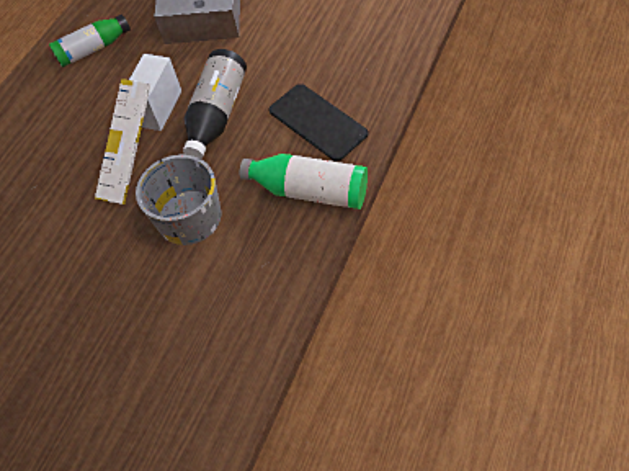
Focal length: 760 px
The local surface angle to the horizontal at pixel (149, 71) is 0°.
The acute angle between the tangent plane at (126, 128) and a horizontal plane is 29°.
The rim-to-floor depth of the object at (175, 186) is 7 centimetres.
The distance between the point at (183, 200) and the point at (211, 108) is 14 centimetres.
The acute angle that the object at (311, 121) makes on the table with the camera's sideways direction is 45°.
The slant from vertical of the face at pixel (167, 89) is 0°.
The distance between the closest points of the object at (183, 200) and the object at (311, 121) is 16 centimetres.
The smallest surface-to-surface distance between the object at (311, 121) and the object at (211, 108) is 5 centimetres.
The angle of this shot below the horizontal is 59°.
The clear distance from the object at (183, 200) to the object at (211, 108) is 4 centimetres.
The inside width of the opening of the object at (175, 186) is 10 centimetres.
